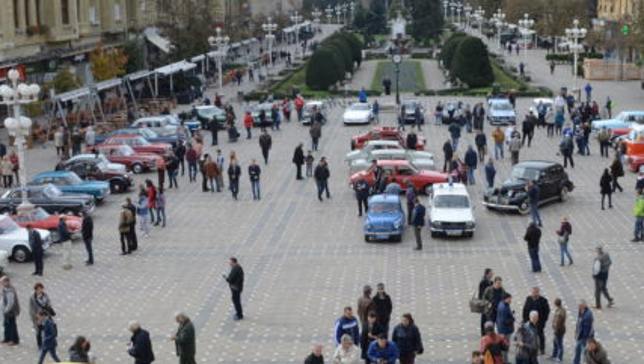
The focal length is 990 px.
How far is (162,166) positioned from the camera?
3472 cm

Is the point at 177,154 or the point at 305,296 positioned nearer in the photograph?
the point at 305,296

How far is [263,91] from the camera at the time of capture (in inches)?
2672

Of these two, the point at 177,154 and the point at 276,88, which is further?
the point at 276,88

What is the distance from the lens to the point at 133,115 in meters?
57.6

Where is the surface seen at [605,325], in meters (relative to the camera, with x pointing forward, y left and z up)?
(20.60, -5.99, -3.03)

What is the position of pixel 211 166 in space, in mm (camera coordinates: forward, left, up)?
(36408, 3987, 545)

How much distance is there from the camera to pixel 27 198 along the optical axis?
31.7 m

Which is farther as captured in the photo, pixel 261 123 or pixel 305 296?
pixel 261 123

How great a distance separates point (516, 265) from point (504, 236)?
10.6 ft

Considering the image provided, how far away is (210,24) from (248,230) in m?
44.2

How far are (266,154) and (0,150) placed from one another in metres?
10.5

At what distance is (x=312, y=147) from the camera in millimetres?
44590

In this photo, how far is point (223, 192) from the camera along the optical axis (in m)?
36.7

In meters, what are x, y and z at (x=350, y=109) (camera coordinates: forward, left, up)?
(53.01, -1.55, 3.87)

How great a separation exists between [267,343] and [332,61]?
4978cm

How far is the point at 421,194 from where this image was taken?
3469cm

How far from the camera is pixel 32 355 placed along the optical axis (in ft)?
66.6

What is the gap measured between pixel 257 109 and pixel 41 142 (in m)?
12.2

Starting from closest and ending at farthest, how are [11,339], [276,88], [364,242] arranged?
[11,339] → [364,242] → [276,88]

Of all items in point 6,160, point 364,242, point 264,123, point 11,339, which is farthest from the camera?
point 264,123

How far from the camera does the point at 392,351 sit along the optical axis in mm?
17118

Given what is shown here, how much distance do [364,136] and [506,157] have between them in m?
6.22
